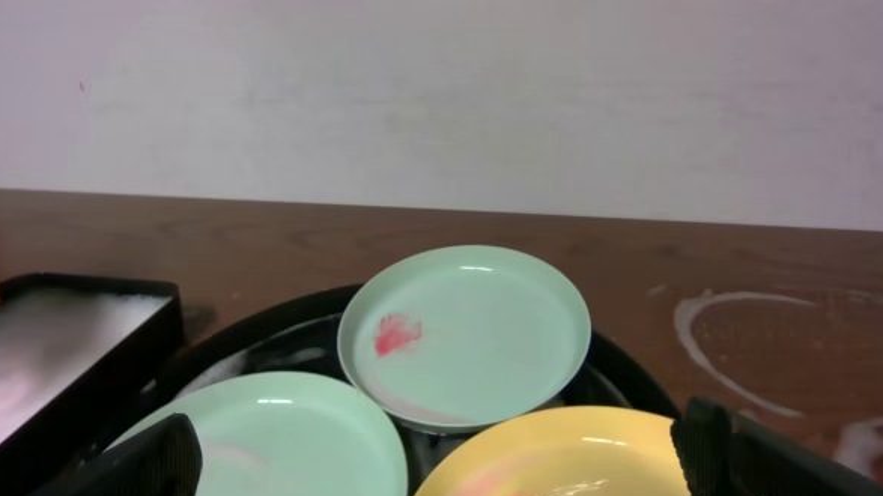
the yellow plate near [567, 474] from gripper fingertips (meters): 0.205
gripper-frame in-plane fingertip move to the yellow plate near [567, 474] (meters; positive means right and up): (0.078, -0.143)
